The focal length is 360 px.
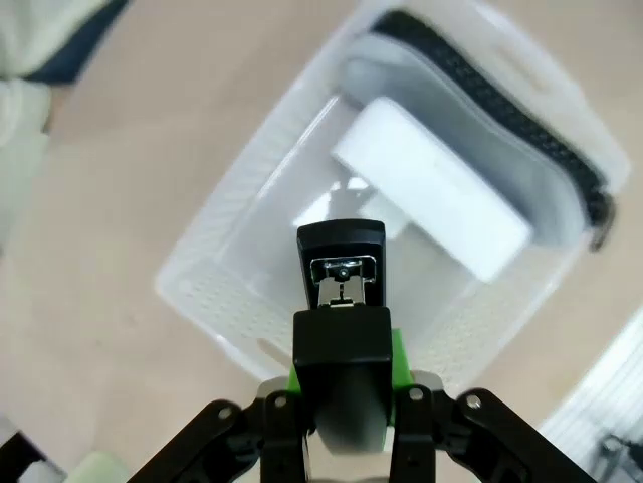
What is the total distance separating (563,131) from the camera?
10.12 inches

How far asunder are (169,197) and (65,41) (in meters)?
0.222

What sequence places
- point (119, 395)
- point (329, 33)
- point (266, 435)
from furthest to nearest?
1. point (119, 395)
2. point (329, 33)
3. point (266, 435)

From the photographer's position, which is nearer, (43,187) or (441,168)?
(441,168)

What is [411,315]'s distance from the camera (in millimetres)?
307

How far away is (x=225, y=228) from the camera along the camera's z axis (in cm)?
28.5

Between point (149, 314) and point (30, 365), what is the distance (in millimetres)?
232

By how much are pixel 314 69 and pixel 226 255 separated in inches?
6.67

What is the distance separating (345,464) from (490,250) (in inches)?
10.83

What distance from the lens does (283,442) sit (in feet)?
0.291

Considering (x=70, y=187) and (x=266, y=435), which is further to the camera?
(x=70, y=187)

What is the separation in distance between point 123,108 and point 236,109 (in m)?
0.112

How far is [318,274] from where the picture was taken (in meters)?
0.134

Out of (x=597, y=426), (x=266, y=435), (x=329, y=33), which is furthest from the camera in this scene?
(x=597, y=426)

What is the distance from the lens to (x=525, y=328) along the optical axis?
311mm

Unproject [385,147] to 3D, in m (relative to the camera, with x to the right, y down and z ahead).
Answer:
(0.034, -0.067, 0.209)

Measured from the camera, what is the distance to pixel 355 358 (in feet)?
0.339

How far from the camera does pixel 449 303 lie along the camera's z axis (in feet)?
0.992

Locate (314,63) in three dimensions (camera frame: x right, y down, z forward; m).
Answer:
(-0.008, -0.116, 0.196)

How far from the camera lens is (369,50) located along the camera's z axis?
0.613 feet

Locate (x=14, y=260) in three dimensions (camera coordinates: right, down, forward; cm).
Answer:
(-36.8, 0.1, 31.2)

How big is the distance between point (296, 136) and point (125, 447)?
16.27 inches

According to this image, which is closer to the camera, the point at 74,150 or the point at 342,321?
the point at 342,321
